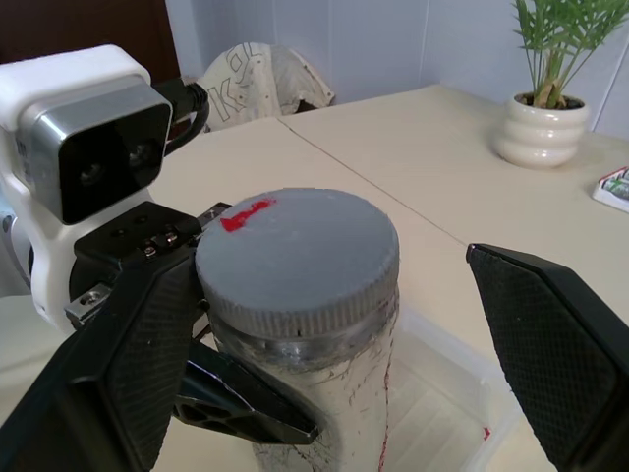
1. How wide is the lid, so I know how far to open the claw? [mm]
47
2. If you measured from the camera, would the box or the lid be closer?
lid
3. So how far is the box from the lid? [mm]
203
